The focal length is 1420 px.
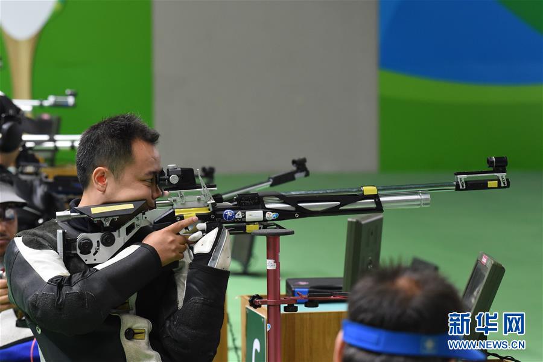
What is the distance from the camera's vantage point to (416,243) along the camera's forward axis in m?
12.1

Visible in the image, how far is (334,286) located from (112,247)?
2049 mm

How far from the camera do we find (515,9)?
23.6 m

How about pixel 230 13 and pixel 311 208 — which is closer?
pixel 311 208

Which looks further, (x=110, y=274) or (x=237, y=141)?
(x=237, y=141)

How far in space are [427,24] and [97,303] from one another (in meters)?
21.7

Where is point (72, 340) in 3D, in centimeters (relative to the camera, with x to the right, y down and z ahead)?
(-47, 38, 338)

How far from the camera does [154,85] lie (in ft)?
79.5

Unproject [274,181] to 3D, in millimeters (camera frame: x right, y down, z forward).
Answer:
(13, 0, 5574)

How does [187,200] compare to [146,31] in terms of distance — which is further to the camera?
[146,31]

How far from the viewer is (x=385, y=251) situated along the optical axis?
453 inches

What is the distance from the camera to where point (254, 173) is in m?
25.0

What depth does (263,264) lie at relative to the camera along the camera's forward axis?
11.0 metres

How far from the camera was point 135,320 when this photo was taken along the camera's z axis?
347 centimetres

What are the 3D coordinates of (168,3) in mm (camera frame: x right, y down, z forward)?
(-1754, -2997, 24078)

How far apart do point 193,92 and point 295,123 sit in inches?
74.8

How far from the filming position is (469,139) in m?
24.7

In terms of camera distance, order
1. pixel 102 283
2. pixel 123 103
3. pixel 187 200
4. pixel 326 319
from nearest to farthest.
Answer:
pixel 102 283
pixel 187 200
pixel 326 319
pixel 123 103

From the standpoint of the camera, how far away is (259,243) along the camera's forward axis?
12977 millimetres

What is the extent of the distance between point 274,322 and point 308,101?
21.0 metres

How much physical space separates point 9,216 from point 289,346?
4.24ft

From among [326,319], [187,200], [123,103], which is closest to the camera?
[187,200]

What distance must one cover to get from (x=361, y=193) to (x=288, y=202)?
0.78ft
